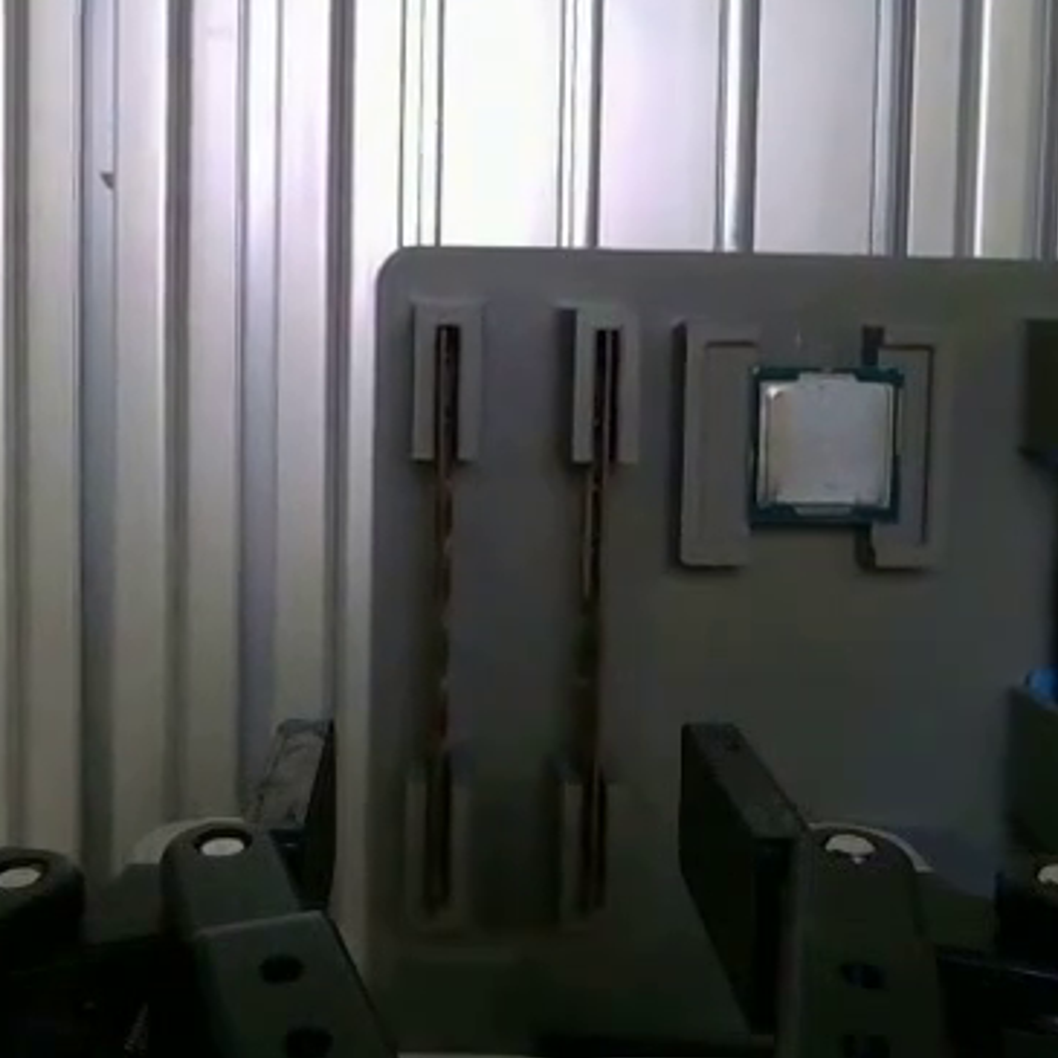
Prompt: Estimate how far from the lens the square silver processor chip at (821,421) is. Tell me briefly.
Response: The square silver processor chip at (821,421) appears at a camera distance of 26.8cm.

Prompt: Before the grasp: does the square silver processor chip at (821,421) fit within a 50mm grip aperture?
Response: Yep.

